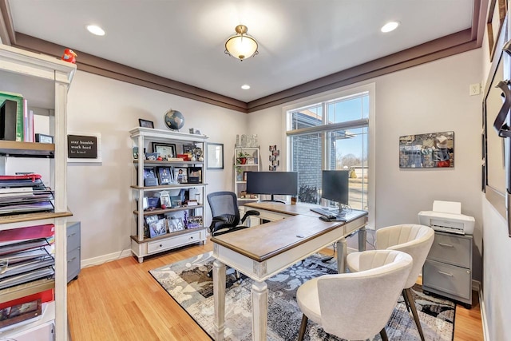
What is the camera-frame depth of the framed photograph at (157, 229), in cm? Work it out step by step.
Edges: (157, 219), (157, 236)
True size across the view ≈ 26.1 cm
Apparent size = 236 − 219 = 17 px
Focal length ≈ 220 px
Distance from the camera = focal length × true size / apparent size = 220 × 26.1 / 17 = 337.8 cm
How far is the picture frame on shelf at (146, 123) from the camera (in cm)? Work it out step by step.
Edges: (138, 122), (154, 124)
True size across the view ≈ 23.9 cm
Apparent size = √((154 − 138)² + (124 − 122)²) = 16 px
Distance from the camera = focal length × true size / apparent size = 220 × 23.9 / 16 = 328.6 cm
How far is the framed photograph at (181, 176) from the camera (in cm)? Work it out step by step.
Edges: (180, 168), (180, 183)
True size across the view ≈ 26.6 cm
Apparent size = 183 − 168 = 15 px
Distance from the camera = focal length × true size / apparent size = 220 × 26.6 / 15 = 390.1 cm
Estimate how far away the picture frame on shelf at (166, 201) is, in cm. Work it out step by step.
Edges: (163, 191), (166, 208)
True size across the view ≈ 28.0 cm
Apparent size = √((166 − 163)² + (208 − 191)²) = 17 px
Distance from the camera = focal length × true size / apparent size = 220 × 28.0 / 17 = 362.4 cm
